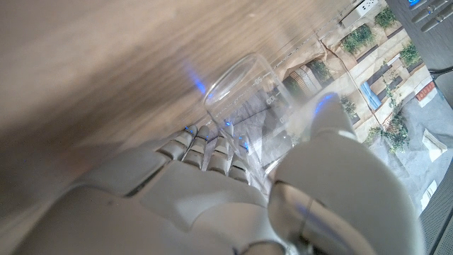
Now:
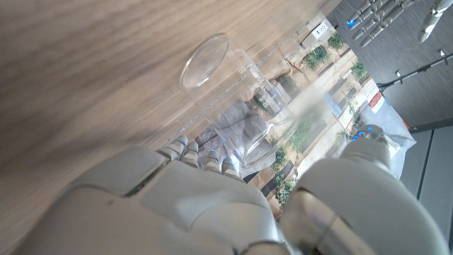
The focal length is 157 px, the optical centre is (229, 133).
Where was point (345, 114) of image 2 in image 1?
[384, 107]
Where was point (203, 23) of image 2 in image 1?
[247, 38]
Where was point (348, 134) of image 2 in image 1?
[384, 130]
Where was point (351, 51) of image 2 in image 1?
[403, 30]
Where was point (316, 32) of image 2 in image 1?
[362, 7]
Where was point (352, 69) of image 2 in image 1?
[400, 53]
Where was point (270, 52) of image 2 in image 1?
[306, 39]
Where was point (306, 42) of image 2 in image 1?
[347, 21]
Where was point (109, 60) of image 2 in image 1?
[154, 97]
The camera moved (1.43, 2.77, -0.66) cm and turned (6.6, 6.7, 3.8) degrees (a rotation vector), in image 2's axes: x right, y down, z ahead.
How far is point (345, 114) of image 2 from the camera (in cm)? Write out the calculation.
Match in image 1: (384, 107)
Lens distortion: small
With the camera's turn undone = (384, 107) rotated by (-6.6, -6.7, -3.8) degrees = (348, 118)
Parallax in y = 118 - 114 = 4 px, too small to triangulate
Depth by eye ≈ 85.3 cm
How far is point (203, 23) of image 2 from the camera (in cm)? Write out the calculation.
Match in image 1: (247, 38)
Lens distortion: small, but non-square pixels can throw off triangulation
Depth by eye ≈ 10.8 cm
